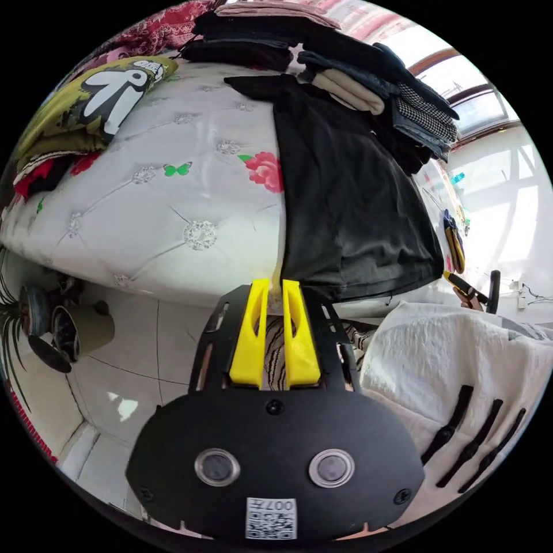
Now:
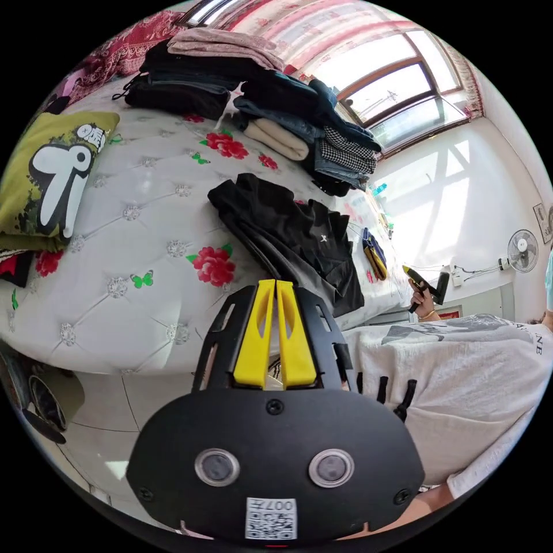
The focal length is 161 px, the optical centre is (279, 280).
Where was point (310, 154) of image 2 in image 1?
[387, 110]
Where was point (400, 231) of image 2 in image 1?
[476, 230]
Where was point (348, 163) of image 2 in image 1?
[428, 125]
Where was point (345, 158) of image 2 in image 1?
[425, 119]
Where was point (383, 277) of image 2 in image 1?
[460, 270]
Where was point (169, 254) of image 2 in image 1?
[218, 150]
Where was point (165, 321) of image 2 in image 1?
[187, 215]
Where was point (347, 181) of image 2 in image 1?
[428, 146]
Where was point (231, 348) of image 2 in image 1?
on the gripper
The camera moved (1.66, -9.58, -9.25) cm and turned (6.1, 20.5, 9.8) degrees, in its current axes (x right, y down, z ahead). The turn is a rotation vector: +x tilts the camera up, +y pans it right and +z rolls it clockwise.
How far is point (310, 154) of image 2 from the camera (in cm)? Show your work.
In image 1: (387, 110)
Lens distortion: too large to triangulate
Estimated depth: about 55.3 cm
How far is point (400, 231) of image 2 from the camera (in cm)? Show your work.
In image 1: (476, 230)
Lens distortion: too large to triangulate
Estimated depth: about 158.7 cm
